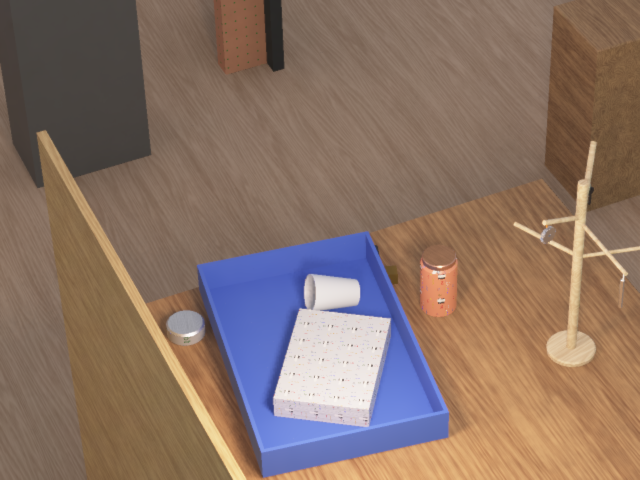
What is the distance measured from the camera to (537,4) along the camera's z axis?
22.491ft

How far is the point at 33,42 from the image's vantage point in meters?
5.870

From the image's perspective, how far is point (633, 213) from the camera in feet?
19.821

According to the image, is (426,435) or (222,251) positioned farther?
(222,251)

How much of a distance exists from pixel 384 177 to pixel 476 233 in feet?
4.516

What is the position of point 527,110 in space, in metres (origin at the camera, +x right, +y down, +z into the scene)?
(0.641, -0.400, 6.424)

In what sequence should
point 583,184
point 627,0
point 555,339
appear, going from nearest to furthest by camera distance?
point 583,184
point 555,339
point 627,0

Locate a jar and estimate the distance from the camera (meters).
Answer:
[438,281], 4.552 meters

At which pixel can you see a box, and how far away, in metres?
[333,367], 4.430 metres

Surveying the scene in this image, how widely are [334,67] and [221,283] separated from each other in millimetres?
2036

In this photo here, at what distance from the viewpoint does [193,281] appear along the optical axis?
5.868 meters

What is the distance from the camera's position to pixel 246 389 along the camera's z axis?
4.465 m

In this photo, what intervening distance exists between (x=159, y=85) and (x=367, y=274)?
2.019 metres

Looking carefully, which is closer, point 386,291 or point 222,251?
point 386,291

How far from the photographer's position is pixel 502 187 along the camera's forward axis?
20.164 feet

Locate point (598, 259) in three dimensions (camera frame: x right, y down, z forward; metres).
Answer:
(0.638, 0.045, 4.761)

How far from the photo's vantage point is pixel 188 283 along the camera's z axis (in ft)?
19.232

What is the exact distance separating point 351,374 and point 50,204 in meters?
0.730

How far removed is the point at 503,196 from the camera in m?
4.939
